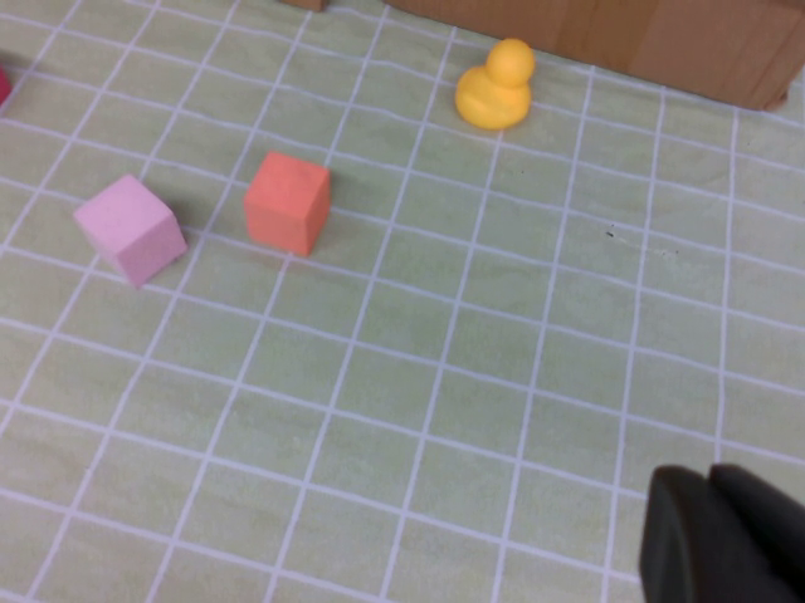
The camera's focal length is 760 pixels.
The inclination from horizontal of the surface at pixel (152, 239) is 87°.
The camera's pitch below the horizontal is 59°.
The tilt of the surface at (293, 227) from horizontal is 90°.
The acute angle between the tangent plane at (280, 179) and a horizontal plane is 2°.
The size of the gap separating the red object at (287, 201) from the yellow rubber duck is 4.3 inches.
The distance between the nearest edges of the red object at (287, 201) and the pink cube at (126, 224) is 1.3 inches.
